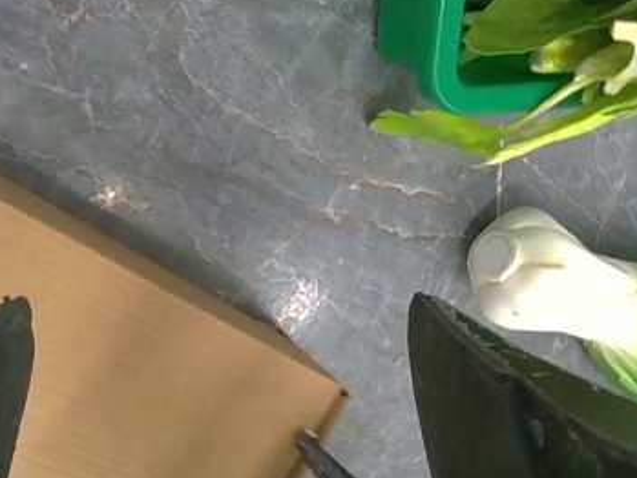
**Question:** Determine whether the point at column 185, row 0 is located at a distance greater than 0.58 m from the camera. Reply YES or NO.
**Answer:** NO

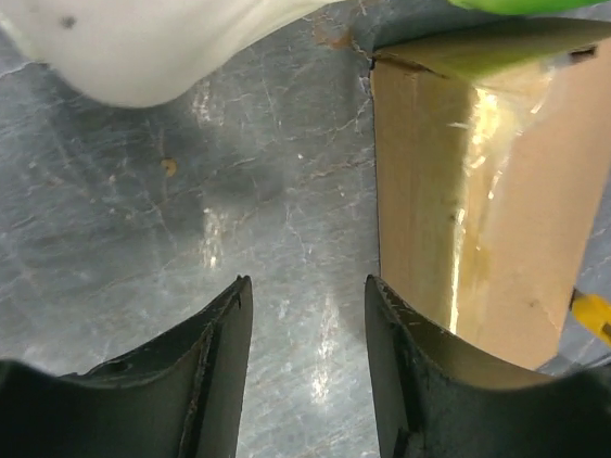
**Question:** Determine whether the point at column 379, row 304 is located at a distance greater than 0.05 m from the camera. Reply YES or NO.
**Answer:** YES

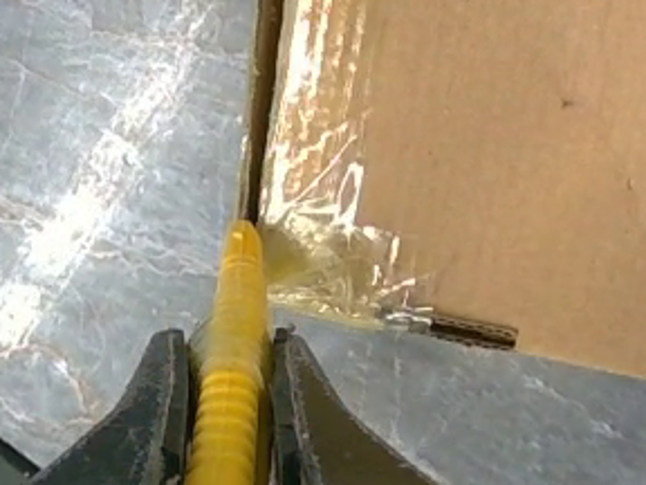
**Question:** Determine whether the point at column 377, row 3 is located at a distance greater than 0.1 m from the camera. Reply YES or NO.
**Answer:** YES

